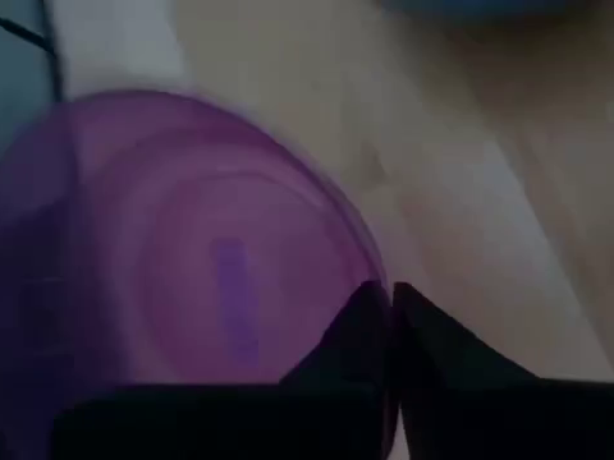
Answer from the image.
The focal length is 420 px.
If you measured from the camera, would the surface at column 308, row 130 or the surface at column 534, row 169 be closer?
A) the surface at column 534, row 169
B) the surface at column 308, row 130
A
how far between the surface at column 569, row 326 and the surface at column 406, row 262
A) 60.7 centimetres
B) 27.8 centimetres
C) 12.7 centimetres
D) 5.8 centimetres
D
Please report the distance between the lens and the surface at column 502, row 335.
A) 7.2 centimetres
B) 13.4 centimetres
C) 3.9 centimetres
B
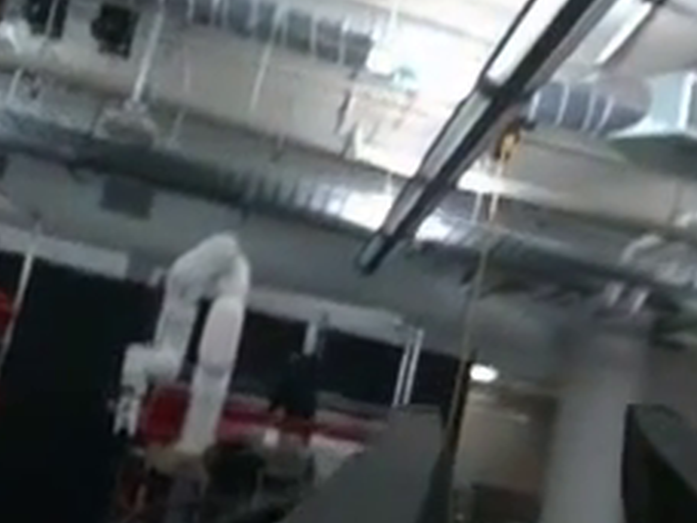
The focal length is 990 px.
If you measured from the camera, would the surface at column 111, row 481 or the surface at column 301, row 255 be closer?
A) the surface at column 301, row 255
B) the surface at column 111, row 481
B
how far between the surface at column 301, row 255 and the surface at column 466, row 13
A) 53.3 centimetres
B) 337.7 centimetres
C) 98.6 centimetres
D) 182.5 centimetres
D
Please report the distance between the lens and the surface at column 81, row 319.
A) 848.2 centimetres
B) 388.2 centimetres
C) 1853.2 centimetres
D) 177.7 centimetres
B
